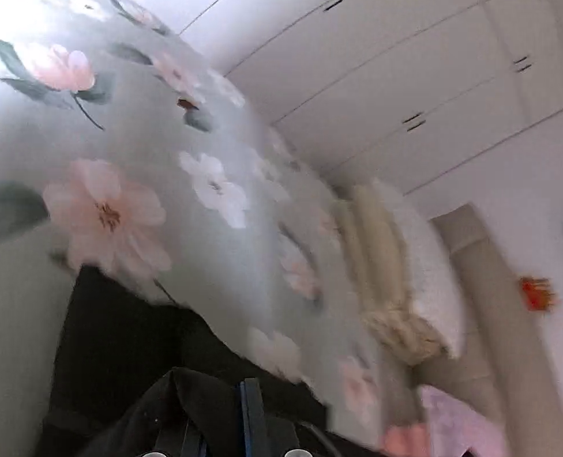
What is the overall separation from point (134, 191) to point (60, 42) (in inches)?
17.09

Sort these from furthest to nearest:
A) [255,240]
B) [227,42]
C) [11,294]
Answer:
[227,42] → [255,240] → [11,294]

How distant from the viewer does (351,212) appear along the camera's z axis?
4.985ft

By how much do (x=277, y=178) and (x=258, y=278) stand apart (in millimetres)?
507

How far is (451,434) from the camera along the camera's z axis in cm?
77.0

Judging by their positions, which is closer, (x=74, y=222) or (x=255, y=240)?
(x=74, y=222)

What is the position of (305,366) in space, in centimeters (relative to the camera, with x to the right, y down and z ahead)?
(5.5, 28.4, 69.9)

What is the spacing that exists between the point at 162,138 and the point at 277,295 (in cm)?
41.6

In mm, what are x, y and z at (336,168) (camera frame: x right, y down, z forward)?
(383, -420, 2428)

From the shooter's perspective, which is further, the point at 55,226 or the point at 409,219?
the point at 409,219

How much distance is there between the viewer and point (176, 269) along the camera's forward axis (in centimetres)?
52.0

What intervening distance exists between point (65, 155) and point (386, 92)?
201.4 centimetres

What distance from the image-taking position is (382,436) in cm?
86.3

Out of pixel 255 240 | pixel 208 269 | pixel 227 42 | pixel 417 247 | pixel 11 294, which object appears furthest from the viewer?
pixel 227 42

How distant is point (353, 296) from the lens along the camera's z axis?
3.945 ft

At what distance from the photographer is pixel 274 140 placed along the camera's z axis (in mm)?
1369

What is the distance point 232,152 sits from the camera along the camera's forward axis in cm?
96.7

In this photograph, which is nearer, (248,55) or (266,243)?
(266,243)

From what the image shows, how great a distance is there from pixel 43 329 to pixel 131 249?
18.9 centimetres

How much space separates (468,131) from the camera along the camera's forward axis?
7.064 ft

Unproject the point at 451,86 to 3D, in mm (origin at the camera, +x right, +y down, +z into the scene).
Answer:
(1093, -946, 1967)

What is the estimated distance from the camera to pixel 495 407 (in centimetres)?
106.9

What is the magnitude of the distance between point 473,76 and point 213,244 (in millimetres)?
2114
